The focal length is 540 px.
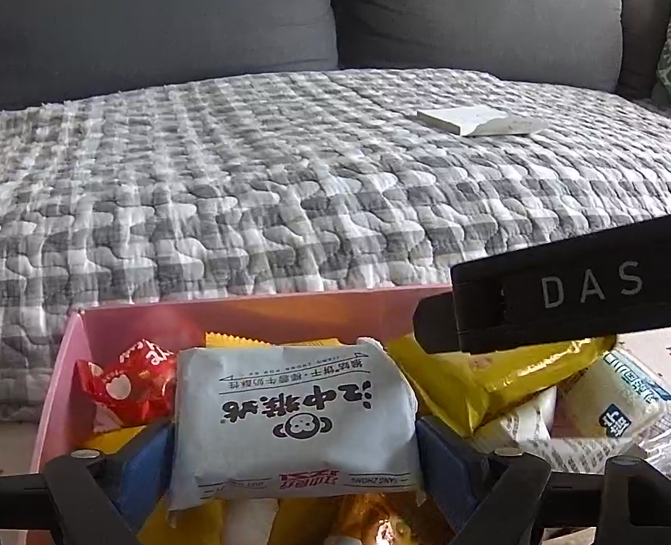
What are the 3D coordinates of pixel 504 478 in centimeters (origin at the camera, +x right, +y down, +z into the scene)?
(3.1, 3.7, 9.0)

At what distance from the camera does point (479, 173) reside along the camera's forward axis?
0.352m

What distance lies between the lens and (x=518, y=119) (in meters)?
0.440

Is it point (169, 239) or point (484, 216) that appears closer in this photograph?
point (169, 239)

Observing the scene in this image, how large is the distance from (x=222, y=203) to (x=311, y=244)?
6.2 centimetres

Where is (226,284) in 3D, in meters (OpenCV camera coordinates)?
(-0.057, 0.006, 0.283)

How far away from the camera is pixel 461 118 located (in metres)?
0.452

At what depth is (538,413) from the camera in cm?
17.8

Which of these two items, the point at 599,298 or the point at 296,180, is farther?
the point at 296,180

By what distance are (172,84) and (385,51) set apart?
0.322 metres

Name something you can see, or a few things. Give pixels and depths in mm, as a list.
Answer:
- white biscuit packet [296,420]: 132 mm

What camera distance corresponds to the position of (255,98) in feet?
1.911

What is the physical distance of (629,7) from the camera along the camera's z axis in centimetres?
88.1

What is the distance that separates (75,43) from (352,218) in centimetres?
52.8

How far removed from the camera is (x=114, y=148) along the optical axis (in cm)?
44.5

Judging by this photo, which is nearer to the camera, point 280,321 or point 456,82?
point 280,321

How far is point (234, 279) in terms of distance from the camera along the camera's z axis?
0.284m

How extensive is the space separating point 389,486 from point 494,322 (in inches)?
2.15
